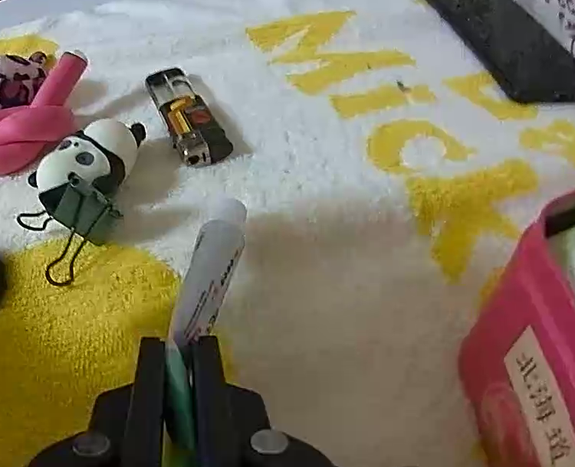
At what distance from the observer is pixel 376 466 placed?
0.387 feet

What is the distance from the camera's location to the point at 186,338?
0.389 ft

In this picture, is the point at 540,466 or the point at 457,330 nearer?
the point at 540,466

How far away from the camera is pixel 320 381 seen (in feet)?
0.444

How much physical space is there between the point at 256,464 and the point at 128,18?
338 mm

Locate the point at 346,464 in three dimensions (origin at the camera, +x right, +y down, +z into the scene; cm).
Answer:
(1.9, 6.3, 11.9)

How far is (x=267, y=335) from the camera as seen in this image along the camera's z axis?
146 mm

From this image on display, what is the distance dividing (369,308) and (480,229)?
5.7 cm

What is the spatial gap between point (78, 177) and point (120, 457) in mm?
122

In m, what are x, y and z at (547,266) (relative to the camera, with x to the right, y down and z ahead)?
(0.057, 0.007, 0.091)

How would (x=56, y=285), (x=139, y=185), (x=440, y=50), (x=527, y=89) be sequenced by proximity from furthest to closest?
(x=440, y=50), (x=527, y=89), (x=139, y=185), (x=56, y=285)

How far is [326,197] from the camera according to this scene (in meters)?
0.184

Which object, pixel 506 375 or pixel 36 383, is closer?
pixel 506 375

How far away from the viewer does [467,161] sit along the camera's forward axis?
196 mm

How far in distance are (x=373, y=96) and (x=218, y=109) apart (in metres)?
0.079

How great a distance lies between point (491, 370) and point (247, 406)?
69 mm

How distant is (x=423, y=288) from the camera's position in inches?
6.13

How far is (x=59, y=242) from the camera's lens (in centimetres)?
17.4

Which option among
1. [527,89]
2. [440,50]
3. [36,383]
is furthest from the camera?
[440,50]

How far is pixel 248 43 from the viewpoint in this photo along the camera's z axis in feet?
0.893

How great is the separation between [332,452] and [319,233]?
79mm

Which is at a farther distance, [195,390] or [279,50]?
[279,50]

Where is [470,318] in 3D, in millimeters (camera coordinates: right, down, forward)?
(62, 27, 148)
